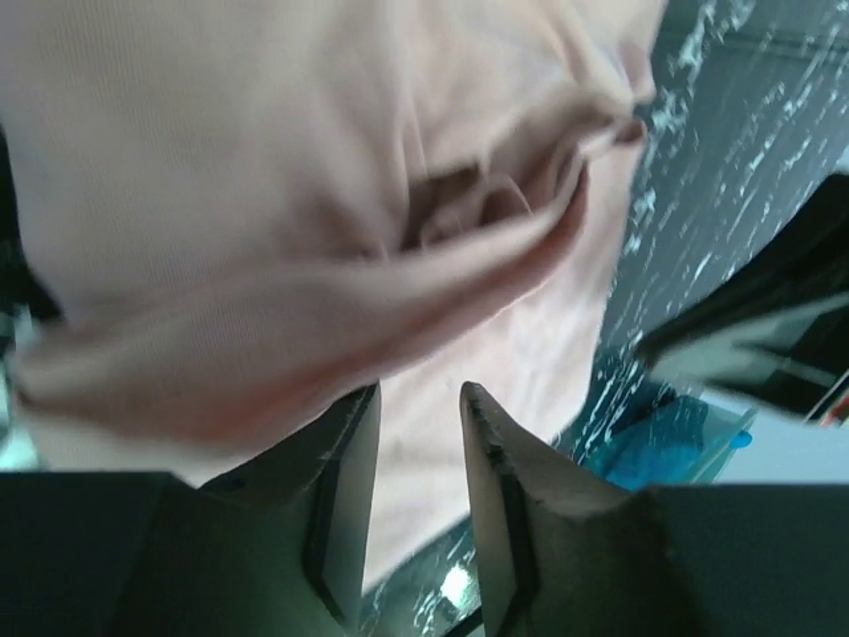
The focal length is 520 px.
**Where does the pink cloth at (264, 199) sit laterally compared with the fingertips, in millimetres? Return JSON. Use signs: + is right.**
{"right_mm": -36}

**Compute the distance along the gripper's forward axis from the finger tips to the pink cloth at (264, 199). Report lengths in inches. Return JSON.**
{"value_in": 0.7}

